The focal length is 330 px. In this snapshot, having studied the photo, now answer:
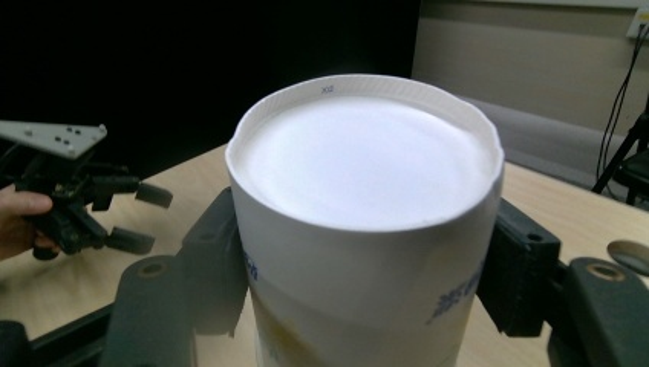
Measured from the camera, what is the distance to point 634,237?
354 millimetres

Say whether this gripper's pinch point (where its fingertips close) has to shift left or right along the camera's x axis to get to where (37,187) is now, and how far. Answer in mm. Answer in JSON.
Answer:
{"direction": "left", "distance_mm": 274}

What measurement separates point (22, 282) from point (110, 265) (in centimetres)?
9.9

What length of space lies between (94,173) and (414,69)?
177.8 cm

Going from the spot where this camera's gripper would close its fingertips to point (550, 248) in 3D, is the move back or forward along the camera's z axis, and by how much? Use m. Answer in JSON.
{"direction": "back", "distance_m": 0.045}

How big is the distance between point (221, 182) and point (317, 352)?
0.473 metres

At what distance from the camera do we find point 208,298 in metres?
0.071

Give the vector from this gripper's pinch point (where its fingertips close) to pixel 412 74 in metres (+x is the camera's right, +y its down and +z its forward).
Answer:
(0.489, -0.620, 1.755)

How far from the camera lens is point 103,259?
0.403 meters

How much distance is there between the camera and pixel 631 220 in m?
0.374

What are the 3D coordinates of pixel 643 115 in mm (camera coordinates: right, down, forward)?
(784, -166, 811)

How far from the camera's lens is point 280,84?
1.040 m

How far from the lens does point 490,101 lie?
63.39 inches

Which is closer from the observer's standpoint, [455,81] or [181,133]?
[181,133]

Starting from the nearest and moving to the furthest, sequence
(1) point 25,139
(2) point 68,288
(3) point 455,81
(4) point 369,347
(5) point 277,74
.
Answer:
(4) point 369,347 < (1) point 25,139 < (2) point 68,288 < (5) point 277,74 < (3) point 455,81

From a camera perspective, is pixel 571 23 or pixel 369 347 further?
pixel 571 23

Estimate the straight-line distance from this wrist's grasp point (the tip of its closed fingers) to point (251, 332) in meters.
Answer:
0.246

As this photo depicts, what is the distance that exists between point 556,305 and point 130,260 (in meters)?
0.436

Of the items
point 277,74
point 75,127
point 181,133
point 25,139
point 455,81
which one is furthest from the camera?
point 455,81

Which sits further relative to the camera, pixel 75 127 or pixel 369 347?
pixel 75 127

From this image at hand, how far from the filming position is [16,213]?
0.297m

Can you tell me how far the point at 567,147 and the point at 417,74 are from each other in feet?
2.675

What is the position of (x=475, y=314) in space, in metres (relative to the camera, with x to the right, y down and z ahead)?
(0.137, 0.119, 0.300)

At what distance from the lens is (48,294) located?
367mm

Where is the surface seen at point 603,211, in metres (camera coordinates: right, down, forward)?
(0.331, 0.034, 0.390)

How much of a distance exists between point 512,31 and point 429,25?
403 mm

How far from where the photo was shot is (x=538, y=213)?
0.397m
